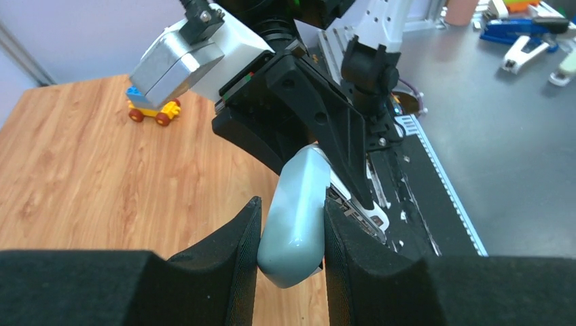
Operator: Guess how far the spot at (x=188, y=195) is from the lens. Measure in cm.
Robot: 49.7 cm
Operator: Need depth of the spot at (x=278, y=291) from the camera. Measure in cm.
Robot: 39.5 cm
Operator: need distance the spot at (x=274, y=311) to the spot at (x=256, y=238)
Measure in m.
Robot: 0.307 m
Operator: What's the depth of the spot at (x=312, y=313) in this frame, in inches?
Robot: 14.8 in
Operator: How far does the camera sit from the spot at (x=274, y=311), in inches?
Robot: 15.0 in
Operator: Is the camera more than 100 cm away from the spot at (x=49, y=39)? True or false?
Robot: false
